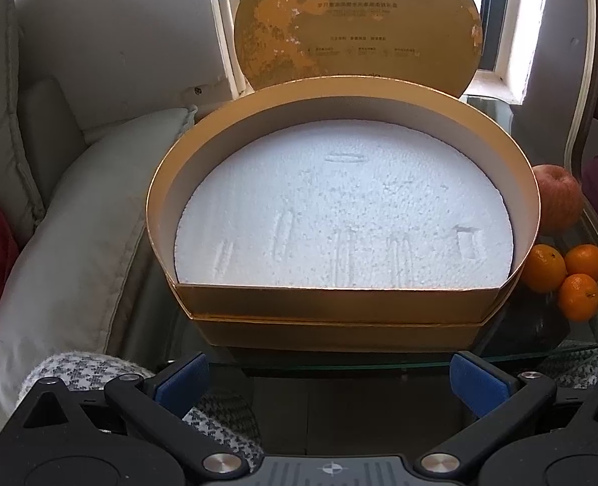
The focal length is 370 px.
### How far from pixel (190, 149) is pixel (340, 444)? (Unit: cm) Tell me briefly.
As the crow flies, pixel (340, 444) to pixel (190, 149) is 57.9 cm.

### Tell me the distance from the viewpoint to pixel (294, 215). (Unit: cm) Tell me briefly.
The depth of pixel (294, 215) is 38.5 cm.

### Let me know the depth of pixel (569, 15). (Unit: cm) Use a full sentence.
In this image, the depth of pixel (569, 15) is roughly 39.8 cm.

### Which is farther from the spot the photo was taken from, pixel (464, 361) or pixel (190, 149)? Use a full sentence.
As for pixel (464, 361) and pixel (190, 149), the farther away is pixel (190, 149).

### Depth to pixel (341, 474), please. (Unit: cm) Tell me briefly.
Looking through the camera, pixel (341, 474) is about 5.5 cm away.

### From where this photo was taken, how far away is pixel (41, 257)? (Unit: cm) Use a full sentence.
In this image, the depth of pixel (41, 257) is roughly 40.3 cm.

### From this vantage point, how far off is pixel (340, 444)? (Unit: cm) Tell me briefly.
The depth at pixel (340, 444) is 64.2 cm.

